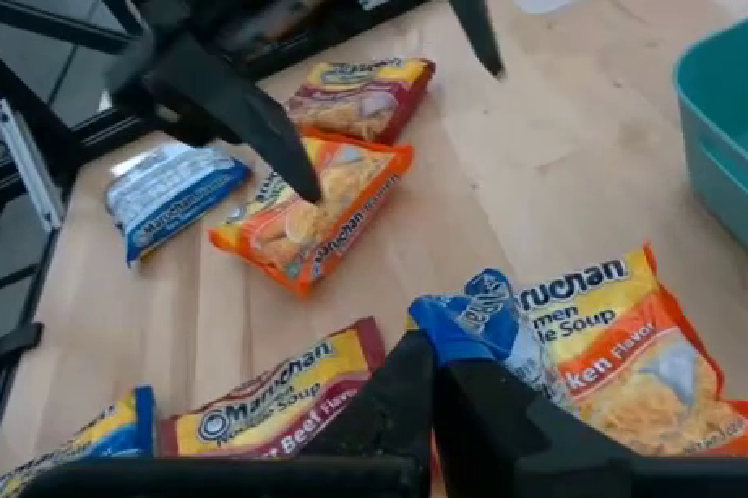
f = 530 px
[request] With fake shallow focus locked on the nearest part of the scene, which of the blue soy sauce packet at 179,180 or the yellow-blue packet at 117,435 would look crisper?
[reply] the yellow-blue packet
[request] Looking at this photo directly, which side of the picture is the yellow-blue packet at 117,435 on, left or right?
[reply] left
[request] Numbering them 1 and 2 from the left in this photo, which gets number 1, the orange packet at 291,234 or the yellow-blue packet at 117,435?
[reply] the yellow-blue packet
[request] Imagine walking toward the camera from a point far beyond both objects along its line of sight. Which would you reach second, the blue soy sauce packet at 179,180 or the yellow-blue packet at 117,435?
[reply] the yellow-blue packet
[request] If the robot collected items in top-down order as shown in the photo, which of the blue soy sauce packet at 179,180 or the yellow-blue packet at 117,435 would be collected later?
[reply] the yellow-blue packet
